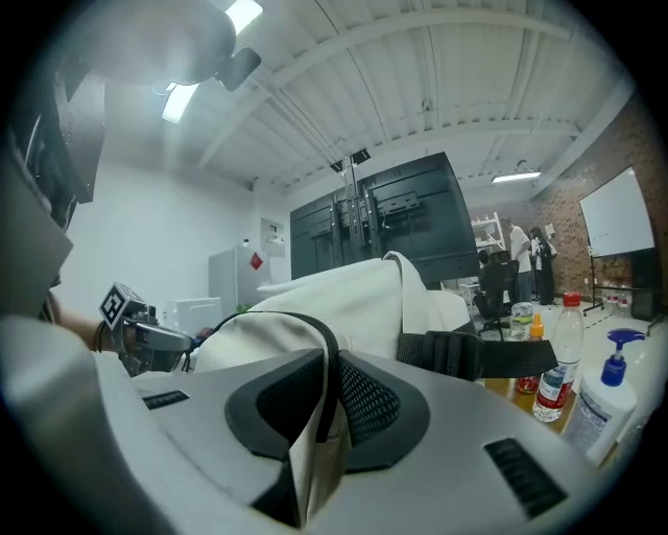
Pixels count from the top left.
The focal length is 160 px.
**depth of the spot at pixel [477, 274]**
551 mm

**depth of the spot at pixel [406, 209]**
683 mm

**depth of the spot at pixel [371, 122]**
1556 mm

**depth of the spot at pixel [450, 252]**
631 mm

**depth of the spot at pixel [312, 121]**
1508 mm

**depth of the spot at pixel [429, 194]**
701 mm

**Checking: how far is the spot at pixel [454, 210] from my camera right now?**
635 mm

